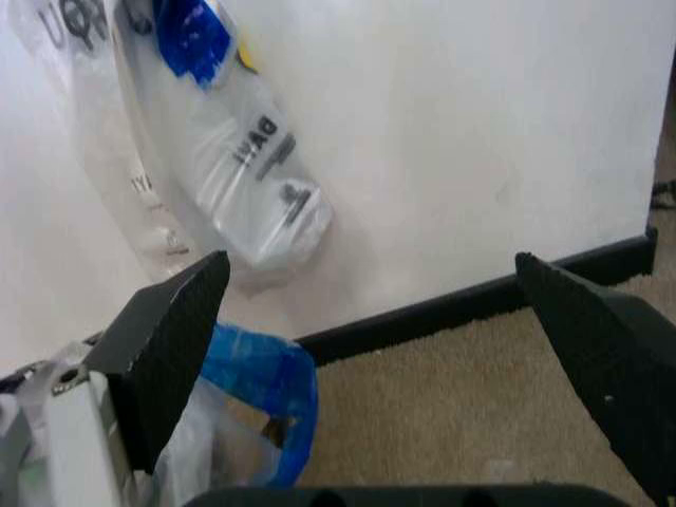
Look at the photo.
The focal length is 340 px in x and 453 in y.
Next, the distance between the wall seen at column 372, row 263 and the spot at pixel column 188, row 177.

254 millimetres.

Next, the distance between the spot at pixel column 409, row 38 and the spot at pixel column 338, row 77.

81 millimetres.

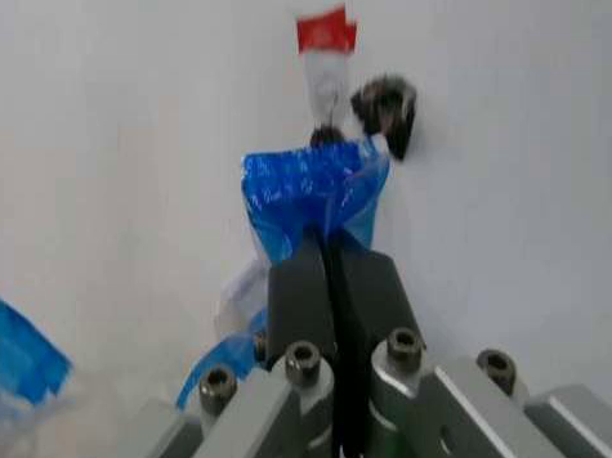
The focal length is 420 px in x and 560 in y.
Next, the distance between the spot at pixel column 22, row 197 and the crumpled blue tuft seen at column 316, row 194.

630 millimetres.

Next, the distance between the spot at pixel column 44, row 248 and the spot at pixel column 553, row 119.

643 millimetres.

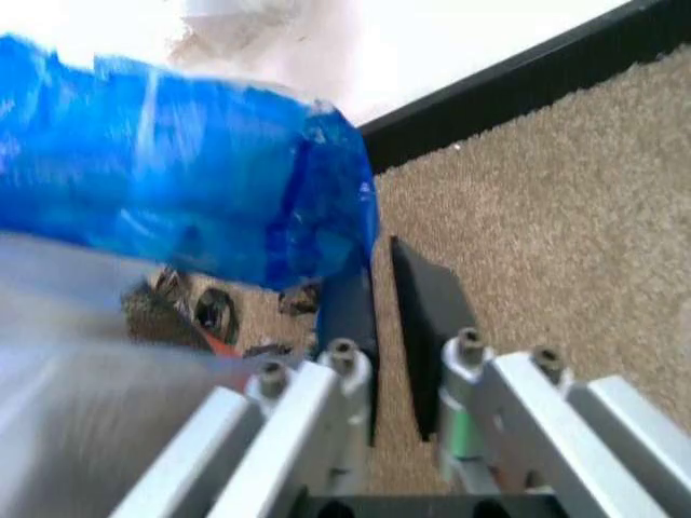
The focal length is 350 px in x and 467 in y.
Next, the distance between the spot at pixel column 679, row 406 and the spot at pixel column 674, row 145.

154 millimetres.

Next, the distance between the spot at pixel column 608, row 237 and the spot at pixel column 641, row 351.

67 millimetres.

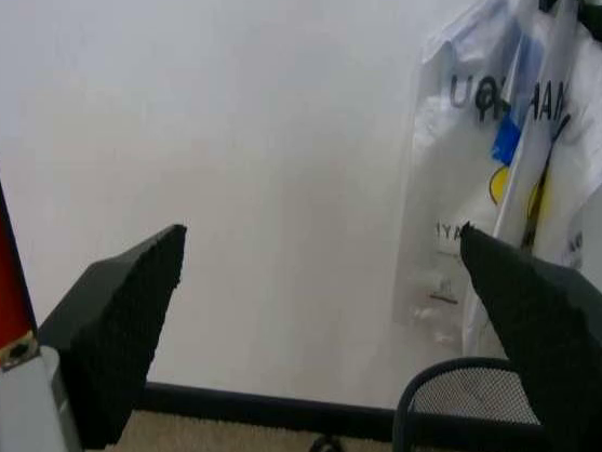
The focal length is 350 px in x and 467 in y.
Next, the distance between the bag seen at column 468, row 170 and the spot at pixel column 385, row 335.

225 millimetres.

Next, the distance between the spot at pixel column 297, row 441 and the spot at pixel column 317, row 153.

377 millimetres.

